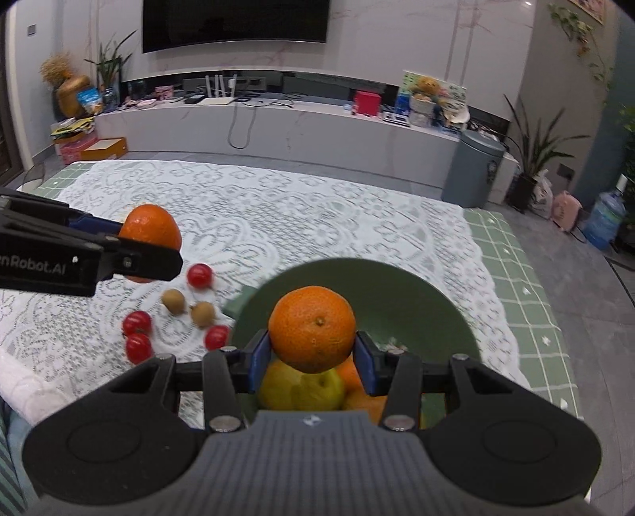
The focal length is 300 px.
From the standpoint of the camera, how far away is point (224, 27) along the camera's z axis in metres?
1.241

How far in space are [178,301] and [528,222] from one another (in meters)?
1.902

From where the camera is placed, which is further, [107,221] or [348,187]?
[348,187]

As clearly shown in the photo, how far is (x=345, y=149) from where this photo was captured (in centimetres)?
151.8

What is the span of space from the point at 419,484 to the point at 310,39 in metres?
1.772

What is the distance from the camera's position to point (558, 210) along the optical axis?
145.5 centimetres

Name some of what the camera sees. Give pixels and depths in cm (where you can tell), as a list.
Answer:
- white lace tablecloth (278, 222)
- fruit-filled green bowl (397, 293): 27.8 cm

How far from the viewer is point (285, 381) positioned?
20.3 centimetres

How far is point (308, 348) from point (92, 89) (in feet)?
8.470

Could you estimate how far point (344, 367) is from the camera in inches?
9.42

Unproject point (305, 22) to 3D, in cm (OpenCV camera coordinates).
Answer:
(-4.2, -132.1, 119.6)

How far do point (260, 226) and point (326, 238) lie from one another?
3.96 inches

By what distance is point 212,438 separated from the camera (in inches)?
1.87

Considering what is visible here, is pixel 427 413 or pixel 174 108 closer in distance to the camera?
pixel 427 413

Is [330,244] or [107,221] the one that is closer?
[107,221]

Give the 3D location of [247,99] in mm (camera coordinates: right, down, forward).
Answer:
(-391, -993, 1529)

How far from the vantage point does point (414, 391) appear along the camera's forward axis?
0.072m

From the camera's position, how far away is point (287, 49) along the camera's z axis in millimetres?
1386
